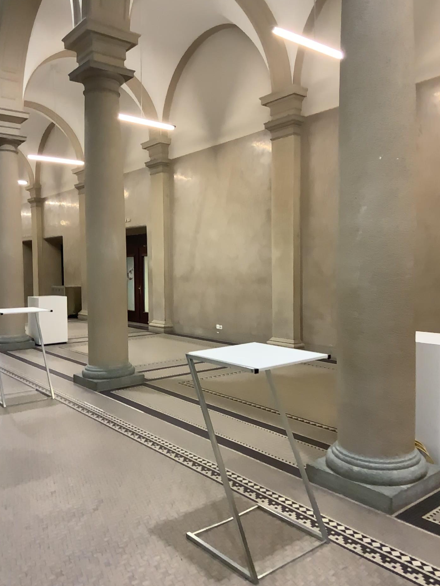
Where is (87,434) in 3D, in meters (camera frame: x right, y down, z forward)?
(-1.24, 1.33, 4.74)

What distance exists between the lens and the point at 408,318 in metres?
3.48

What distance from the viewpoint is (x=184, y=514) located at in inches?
128

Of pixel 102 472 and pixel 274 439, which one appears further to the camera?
pixel 274 439

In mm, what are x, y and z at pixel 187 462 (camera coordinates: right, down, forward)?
(-268, 1379, 4097)

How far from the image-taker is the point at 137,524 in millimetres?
3135

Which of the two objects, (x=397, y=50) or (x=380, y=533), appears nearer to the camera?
(x=380, y=533)

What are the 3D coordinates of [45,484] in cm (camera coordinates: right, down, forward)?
(-128, 140, 371)

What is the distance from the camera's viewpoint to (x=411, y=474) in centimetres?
341

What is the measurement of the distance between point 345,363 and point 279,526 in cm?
120

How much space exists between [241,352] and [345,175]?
1512 millimetres

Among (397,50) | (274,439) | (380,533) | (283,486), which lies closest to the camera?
(380,533)

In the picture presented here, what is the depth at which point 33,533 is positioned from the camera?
3.04 m

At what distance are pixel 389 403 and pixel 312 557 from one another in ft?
3.85

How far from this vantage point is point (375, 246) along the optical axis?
337 cm

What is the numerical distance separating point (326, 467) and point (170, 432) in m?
1.70

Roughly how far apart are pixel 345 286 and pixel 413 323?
1.74 feet

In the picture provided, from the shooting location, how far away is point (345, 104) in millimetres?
3497

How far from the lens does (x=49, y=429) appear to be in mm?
4846

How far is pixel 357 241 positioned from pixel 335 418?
4.38ft

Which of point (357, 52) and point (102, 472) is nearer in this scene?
point (357, 52)

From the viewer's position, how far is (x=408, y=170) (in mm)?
3416

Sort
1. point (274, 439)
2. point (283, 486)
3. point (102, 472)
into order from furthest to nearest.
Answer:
point (274, 439), point (102, 472), point (283, 486)
